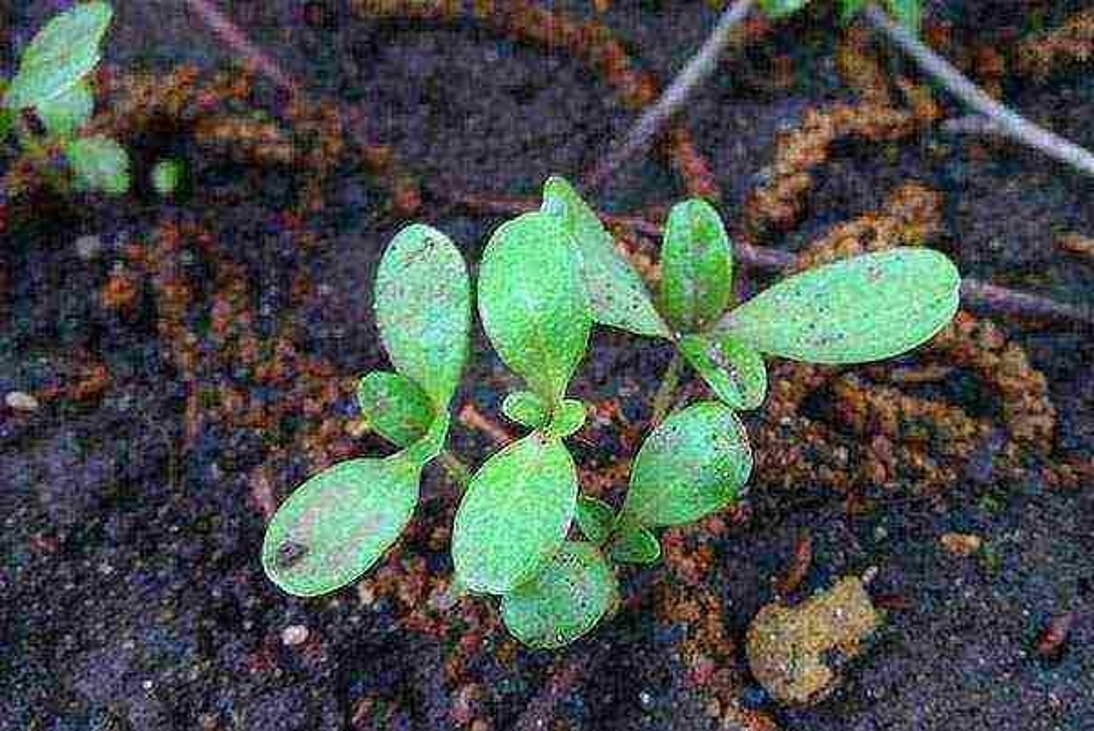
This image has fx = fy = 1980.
<question>Report the longest visible dimension of the debris on soil near (810,640). Give it in metres.</question>
<answer>0.011</answer>
<question>How broad is the debris on soil near (810,640), in metres?</question>
<answer>0.008</answer>
<question>Give your best guess for how wide the green leaf near (852,308) is. Give it in metres.</question>
<answer>0.008</answer>
<question>longest dimension the green leaf near (852,308)
Give it in metres.</question>
<answer>0.018</answer>
<question>I'm wondering how far the debris on soil near (810,640) is from the thin stem near (666,391). Give it in metres.</question>
<answer>0.023</answer>
